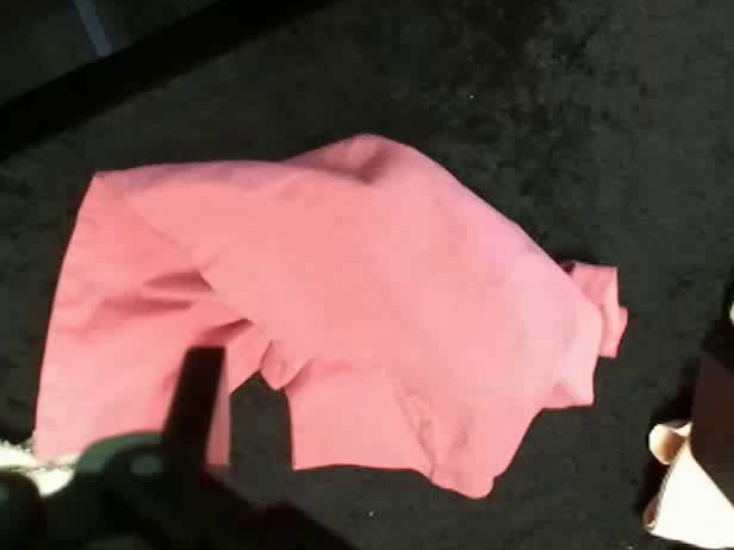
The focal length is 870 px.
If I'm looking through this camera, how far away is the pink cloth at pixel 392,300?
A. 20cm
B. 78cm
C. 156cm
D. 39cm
D
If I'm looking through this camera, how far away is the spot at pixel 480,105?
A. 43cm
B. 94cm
A
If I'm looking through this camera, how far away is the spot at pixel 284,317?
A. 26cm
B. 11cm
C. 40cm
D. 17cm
C
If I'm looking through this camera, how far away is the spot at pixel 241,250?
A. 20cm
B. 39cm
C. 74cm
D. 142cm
B
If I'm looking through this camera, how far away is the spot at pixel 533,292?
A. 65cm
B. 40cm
B
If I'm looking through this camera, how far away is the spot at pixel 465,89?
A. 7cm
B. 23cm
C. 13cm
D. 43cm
D
